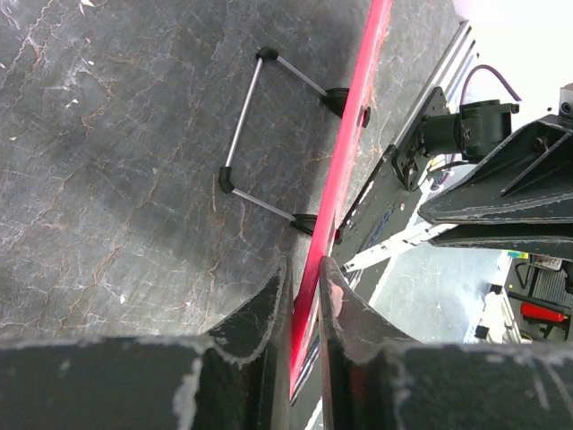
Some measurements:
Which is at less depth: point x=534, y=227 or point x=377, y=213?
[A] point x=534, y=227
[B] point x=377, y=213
[A]

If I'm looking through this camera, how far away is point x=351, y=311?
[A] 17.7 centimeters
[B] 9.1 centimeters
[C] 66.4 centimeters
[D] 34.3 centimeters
[B]

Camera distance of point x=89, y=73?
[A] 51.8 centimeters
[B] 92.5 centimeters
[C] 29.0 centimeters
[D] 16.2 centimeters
[C]

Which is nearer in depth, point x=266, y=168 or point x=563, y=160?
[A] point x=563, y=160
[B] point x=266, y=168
[A]

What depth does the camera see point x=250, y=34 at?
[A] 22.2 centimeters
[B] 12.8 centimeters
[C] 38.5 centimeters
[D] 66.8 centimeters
[C]

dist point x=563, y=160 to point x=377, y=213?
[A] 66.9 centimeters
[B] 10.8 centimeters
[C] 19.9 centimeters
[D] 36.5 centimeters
[D]

